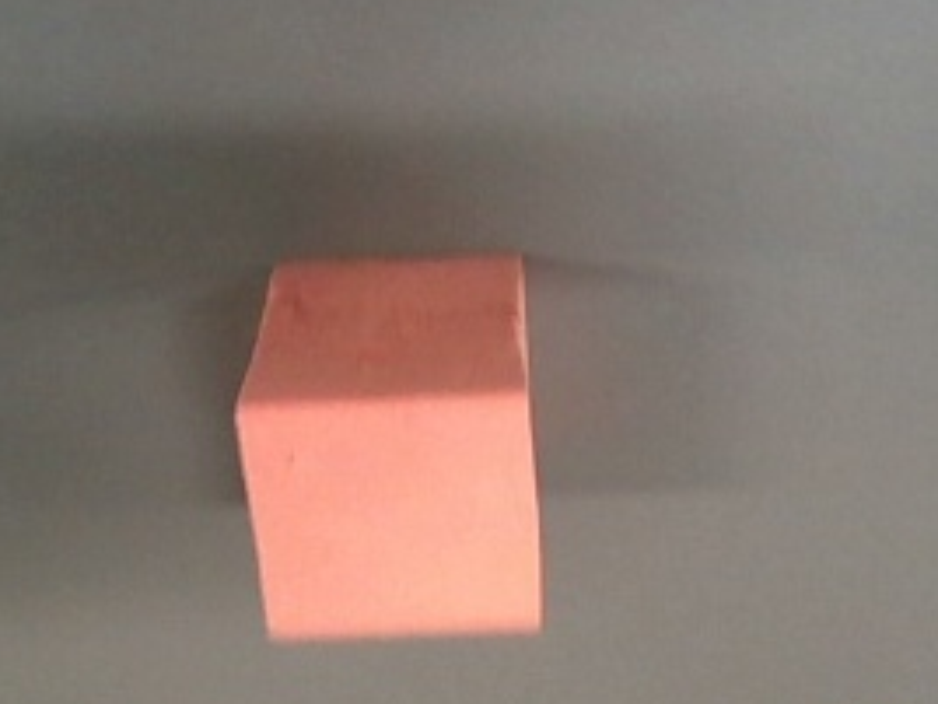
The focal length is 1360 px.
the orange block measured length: 8.8 cm
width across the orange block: 6.1 cm
